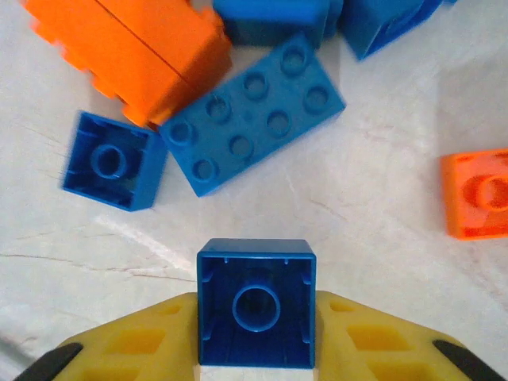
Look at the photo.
> Need to align with the blue lego seen at (117, 160): what's my horizontal and vertical correction? I need it in cm. No need to be exact.
left by 6, up by 3
> Advance the TCP 10 centimeters along its approach direction: would it remain short of the blue lego seen at (117, 160)? Return a boolean.
false
> From where this photo was taken, how far away is the blue brick seen at (256, 283)? I need it in cm. No need to be exact.
8
